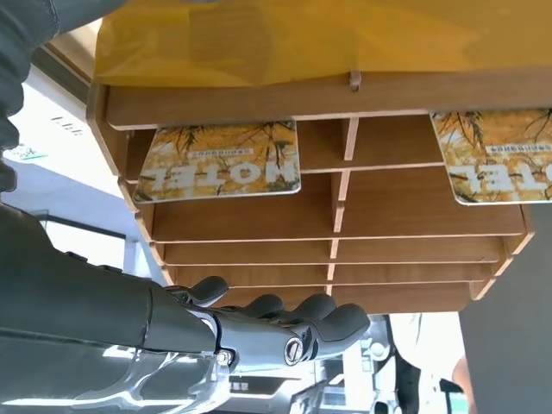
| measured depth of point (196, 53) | 14.7 cm. |
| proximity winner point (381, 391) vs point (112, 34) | Point (112, 34). |
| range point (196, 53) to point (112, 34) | 3.7 cm. |
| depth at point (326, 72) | 14.3 cm. |
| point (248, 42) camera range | 14.5 cm. |
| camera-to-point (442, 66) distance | 14.2 cm. |
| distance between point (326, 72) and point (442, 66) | 4.4 cm. |
